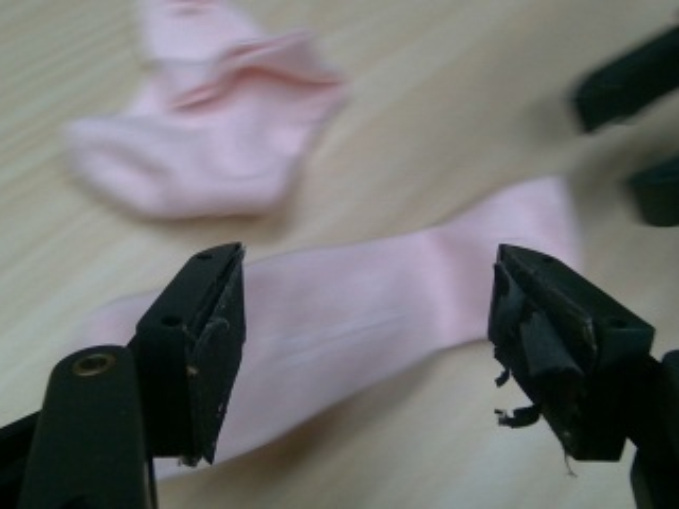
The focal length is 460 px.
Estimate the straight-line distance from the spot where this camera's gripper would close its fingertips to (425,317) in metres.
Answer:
0.052

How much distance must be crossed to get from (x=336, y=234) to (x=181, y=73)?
0.103 metres

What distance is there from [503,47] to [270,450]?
0.215m

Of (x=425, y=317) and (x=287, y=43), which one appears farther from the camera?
(x=287, y=43)

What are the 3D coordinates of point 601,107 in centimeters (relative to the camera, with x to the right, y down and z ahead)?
(9.9, -5.6, 17.6)

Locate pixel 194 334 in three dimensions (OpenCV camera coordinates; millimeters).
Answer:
(-21, 12, 66)

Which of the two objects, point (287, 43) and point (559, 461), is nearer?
point (559, 461)

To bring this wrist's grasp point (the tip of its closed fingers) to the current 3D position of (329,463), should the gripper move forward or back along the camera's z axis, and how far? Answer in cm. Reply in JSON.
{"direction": "forward", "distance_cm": 3.1}

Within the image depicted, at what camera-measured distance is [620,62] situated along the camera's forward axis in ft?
0.552

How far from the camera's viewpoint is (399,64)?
219 mm

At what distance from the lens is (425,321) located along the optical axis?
15.8 cm

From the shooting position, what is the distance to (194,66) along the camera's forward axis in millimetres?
205

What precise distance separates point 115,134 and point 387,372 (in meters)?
0.142

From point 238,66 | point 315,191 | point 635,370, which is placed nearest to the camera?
point 635,370

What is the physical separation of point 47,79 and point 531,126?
214 mm

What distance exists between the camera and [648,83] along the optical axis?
6.70 inches

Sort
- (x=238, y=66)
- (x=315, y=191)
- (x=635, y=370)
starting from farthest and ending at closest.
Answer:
(x=238, y=66), (x=315, y=191), (x=635, y=370)

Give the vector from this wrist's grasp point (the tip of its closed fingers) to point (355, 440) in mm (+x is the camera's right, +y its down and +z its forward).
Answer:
(-2, 52, 35)

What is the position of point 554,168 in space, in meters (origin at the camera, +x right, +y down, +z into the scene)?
(0.094, -0.038, 0.203)

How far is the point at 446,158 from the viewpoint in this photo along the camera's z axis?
0.653 ft

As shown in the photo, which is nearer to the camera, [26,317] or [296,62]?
[26,317]

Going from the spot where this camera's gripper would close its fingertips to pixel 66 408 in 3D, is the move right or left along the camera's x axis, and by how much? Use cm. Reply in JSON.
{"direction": "left", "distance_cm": 4.0}

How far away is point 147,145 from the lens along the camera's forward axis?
18.5 centimetres

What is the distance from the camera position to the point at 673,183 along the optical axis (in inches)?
5.19

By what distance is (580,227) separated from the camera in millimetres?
191

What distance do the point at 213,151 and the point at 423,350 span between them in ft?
0.364

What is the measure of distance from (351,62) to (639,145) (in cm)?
13.9
